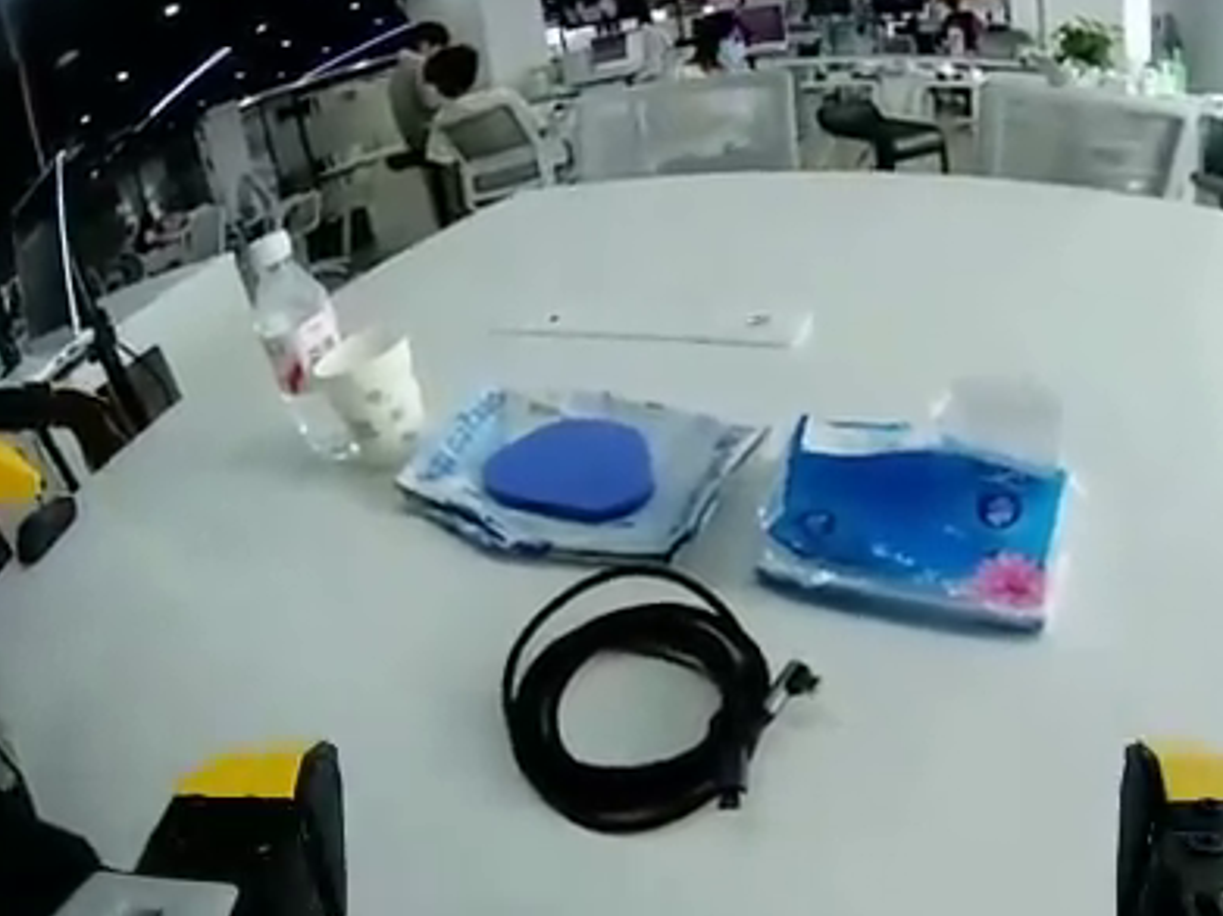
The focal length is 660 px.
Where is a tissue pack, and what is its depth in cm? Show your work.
Position in the image: (918, 517)
Endpoints: (896, 608), (930, 429)
Apparent size = sqrt((930 - 896)^2 + (608 - 429)^2) = 182 px
Actual size ≈ 8.2 cm
Depth = focal length * actual size / apparent size = 660 * 8.2 / 182 = 29.7 cm
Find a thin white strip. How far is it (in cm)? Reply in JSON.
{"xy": [655, 326], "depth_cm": 56.3}
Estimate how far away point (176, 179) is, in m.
3.81
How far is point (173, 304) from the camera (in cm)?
147.2
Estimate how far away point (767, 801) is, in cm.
22.2
